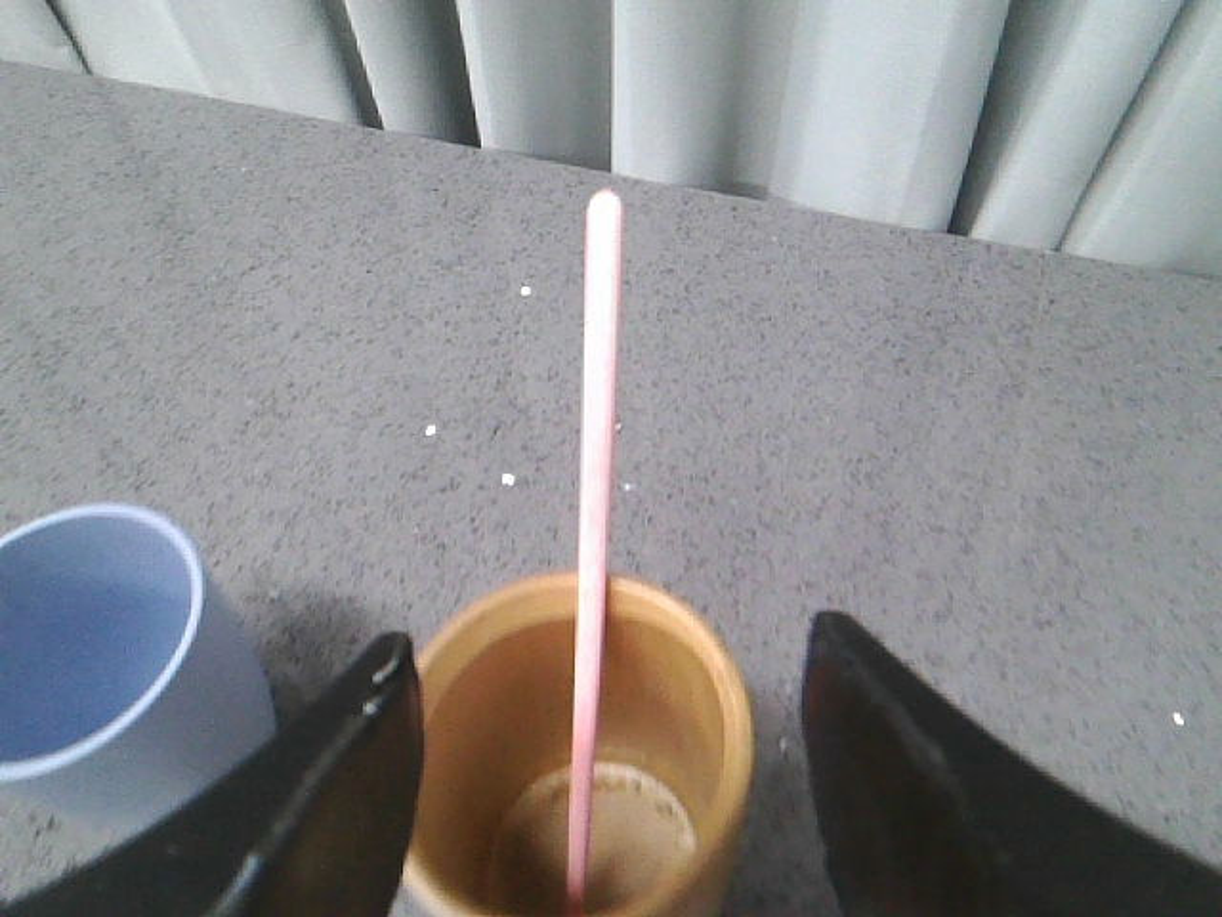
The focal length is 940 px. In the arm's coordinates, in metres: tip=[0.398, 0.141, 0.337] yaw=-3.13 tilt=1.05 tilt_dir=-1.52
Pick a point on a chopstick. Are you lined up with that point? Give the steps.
Chopstick: pixel (594, 516)
Spot straight below the gripper: (668, 891)
Error right in the image ≈ -0.011 m
Error up in the image ≈ 0.073 m
Image right, in the arm's axes = (cos(yaw), sin(yaw)) = (cos(-3.13), sin(-3.13)) = (-1.000, -0.012)
Image up, in the arm's axes = (-sin(yaw), cos(yaw)) = (0.012, -1.000)
Move = error right × image right + error up × image up = -0.011 × (-1.000, -0.012) + 0.073 × (0.012, -1.000) = (0.012, -0.073) m
New position = tip + move = (0.398, 0.141) + (0.012, -0.073) = (0.410, 0.068) m
Distance to move = √(0.012² + (-0.073)²) = 0.074 m
Lined up (within 0.02 m)? 0.074 ≥ 0.02, so no
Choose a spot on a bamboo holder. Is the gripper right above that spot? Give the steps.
Bamboo holder: pixel (661, 717)
Spot straight below the gripper: (668, 891)
Error right in the image ≈ -0.001 m
Error up in the image ≈ 0.059 m
Image right, in the arm's axes = (cos(yaw), sin(yaw)) = (cos(-3.13), sin(-3.13)) = (-1.000, -0.012)
Image up, in the arm's axes = (-sin(yaw), cos(yaw)) = (0.012, -1.000)
Move = error right × image right + error up × image up = -0.001 × (-1.000, -0.012) + 0.059 × (0.012, -1.000) = (0.002, -0.059) m
New position = tip + move = (0.398, 0.141) + (0.002, -0.059) = (0.400, 0.082) m
Distance to move = √(0.002² + (-0.059)²) = 0.059 m
Lined up (within 0.02 m)? 0.059 ≥ 0.02, so no
